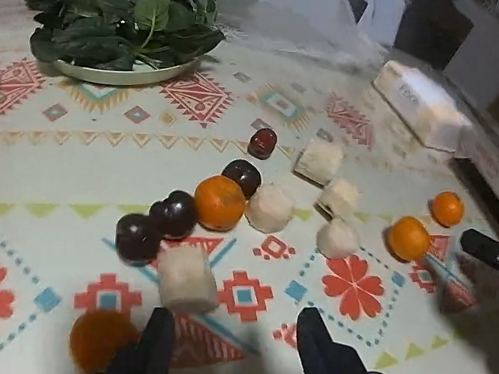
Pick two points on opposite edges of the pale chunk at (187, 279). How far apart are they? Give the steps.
Physical span ~ 2.8 cm
Opposite edges: (158, 283), (214, 277)
Span in the image = sqrt((214 - 158)**2 + (283 - 277)**2) = 56 px
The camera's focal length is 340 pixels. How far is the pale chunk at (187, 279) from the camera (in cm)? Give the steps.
Depth = focal length * physical span / span in the image = 340 * 2.8 / 56 = 17.0 cm
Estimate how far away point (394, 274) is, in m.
0.248
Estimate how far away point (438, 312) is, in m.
0.240
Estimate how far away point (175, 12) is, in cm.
26.8
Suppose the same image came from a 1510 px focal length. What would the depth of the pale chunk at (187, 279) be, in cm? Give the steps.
Depth = focal length * physical span / span in the image = 1510 * 2.8 / 56 = 75.5 cm
